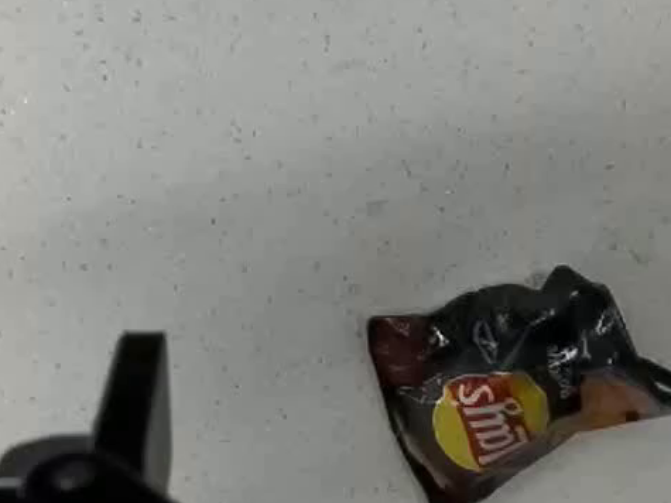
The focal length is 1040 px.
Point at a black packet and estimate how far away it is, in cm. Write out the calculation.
Location: (514, 369)
Endpoints: (392, 430), (622, 321)
Size in the image = √((622 − 392)² + (430 − 321)²) = 255 px
True size ≈ 13.4 cm
Distance from the camera = focal length × true size ÷ size in the image = 1040 × 13.4 ÷ 255 = 54.7 cm
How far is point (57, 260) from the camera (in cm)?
48.5
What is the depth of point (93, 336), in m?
0.50
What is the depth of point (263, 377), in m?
0.52
